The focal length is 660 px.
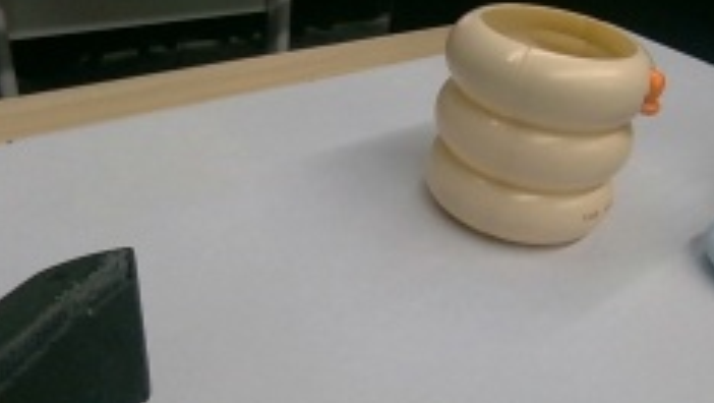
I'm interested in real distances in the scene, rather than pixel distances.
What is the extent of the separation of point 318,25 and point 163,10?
840 mm

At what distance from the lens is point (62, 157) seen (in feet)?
1.182

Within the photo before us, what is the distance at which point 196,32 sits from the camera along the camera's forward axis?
220.8 centimetres

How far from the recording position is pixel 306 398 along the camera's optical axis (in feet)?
0.783

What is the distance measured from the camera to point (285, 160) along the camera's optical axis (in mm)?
384

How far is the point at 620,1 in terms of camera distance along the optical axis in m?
1.404

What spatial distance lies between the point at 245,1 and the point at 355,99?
4.993 ft

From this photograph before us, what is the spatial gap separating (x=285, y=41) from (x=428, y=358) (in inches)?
69.91

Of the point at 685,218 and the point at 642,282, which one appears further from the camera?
the point at 685,218

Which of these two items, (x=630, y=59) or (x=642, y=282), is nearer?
(x=630, y=59)

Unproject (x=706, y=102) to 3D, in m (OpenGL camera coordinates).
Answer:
(0.304, 0.087, -0.556)

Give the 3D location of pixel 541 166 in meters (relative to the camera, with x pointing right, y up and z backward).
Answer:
(0.086, 0.016, -0.304)

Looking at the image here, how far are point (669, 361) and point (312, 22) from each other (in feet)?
7.622

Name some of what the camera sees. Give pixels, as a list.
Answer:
- ring holder (541, 123)

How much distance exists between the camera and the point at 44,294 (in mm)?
73

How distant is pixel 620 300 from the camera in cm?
30.9

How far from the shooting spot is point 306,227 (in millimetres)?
330

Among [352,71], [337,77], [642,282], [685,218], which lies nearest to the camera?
[642,282]
